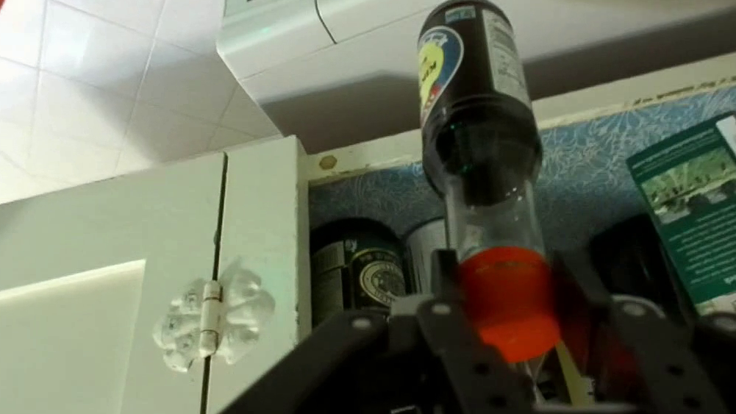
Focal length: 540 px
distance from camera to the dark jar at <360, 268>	35.3 centimeters
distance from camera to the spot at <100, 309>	30.9 centimeters
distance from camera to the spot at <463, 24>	23.9 centimeters
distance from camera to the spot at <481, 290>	15.5 centimeters
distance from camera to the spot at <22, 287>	32.8 centimeters
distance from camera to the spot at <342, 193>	36.2 centimeters
